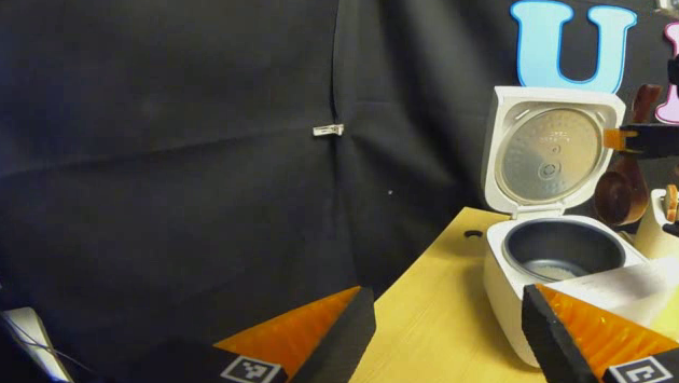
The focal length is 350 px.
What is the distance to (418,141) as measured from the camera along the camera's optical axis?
97.3 centimetres

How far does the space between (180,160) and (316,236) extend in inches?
20.30

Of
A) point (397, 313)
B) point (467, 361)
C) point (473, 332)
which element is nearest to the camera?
point (467, 361)

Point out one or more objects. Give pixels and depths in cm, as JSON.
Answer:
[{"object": "table", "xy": [443, 377], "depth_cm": 42.5}, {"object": "rice cooker", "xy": [557, 258], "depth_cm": 55.2}]

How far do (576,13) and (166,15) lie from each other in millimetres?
955

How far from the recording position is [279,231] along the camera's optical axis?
96.2 centimetres

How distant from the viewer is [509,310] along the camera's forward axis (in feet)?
1.401

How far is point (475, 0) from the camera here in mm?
719

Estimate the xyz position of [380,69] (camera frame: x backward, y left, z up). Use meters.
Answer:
(-0.939, -0.109, 0.399)

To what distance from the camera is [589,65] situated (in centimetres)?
62.4

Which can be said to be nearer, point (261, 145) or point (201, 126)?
point (201, 126)

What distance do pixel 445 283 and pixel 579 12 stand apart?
0.799 metres

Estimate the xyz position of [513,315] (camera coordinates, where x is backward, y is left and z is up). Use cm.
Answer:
(-41.1, -22.3, -20.8)

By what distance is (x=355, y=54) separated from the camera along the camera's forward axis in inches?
37.18

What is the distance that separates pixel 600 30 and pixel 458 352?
86.7cm

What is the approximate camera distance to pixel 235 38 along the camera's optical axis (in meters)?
0.701

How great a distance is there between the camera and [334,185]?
1086 millimetres

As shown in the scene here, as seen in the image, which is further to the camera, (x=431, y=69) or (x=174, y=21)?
(x=431, y=69)
